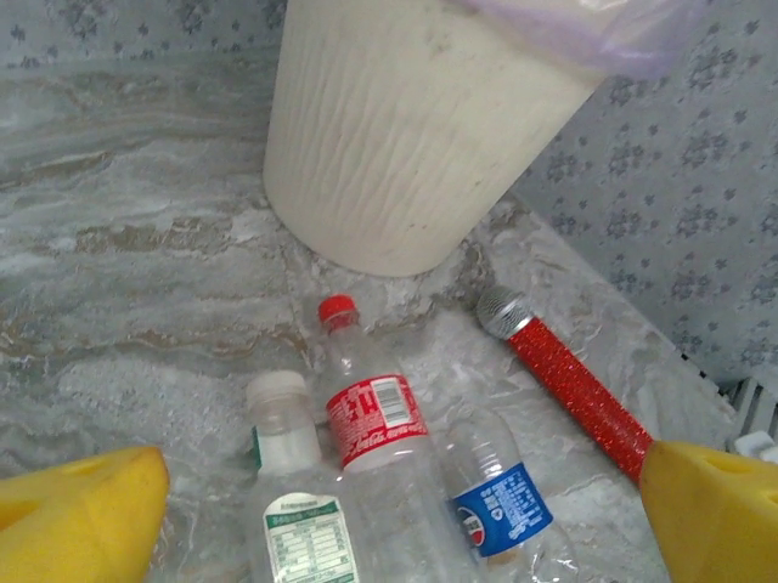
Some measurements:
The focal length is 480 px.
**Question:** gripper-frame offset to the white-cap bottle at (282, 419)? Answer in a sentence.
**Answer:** It's 74 mm to the left, 130 mm down and 166 mm forward.

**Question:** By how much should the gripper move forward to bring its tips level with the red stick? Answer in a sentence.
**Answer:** The red stick lies ahead of the gripper tips, along the gripper axis, by 289 mm.

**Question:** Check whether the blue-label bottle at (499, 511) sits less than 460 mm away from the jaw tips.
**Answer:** Yes

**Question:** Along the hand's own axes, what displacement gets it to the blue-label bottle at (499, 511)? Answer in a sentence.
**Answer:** Move 65 mm to the right, 191 mm down and 149 mm forward.

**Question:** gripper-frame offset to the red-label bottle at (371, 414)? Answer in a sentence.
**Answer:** Move the gripper 19 mm to the left, 133 mm down and 175 mm forward.

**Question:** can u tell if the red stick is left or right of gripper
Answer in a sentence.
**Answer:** To reach the red stick, the hand has to go right.

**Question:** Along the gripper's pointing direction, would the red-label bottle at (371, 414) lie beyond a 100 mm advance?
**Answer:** Yes

